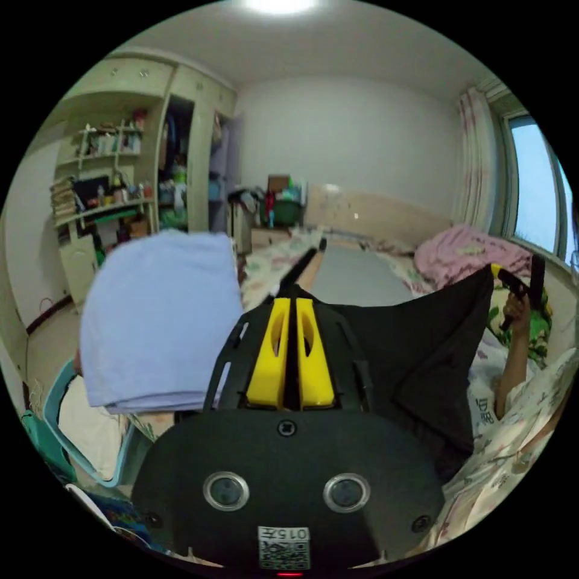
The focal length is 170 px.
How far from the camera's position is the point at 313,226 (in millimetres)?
2099

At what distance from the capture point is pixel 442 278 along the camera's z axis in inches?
27.70

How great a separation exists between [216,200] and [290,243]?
5.812ft

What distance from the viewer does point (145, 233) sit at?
54.47 inches

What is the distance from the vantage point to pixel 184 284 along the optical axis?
0.263 metres

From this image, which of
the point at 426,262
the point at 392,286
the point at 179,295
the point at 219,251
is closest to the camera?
the point at 179,295

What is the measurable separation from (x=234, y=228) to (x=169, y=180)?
3.480ft

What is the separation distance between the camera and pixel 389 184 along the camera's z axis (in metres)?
1.621

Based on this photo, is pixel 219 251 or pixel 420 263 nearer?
pixel 219 251

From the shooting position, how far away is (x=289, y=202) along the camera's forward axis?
1809 millimetres

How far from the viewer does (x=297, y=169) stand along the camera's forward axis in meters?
1.868

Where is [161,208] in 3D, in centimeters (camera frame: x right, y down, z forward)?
(-149.5, -99.8, 145.0)

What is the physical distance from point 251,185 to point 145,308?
2537 millimetres

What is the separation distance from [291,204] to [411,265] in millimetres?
1433

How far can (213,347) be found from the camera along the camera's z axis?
20.0cm

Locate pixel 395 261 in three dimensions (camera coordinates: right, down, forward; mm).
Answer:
(830, -270, 1185)

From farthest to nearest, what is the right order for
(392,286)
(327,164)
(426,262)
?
1. (327,164)
2. (426,262)
3. (392,286)

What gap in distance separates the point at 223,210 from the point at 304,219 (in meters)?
1.312

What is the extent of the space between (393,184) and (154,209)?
2811 mm

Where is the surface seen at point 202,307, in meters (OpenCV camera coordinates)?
(-0.138, 0.018, 0.244)

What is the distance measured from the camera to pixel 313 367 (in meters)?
0.073

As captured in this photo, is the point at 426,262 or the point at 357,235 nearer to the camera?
the point at 426,262

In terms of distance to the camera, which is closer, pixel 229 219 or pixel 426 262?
pixel 426 262
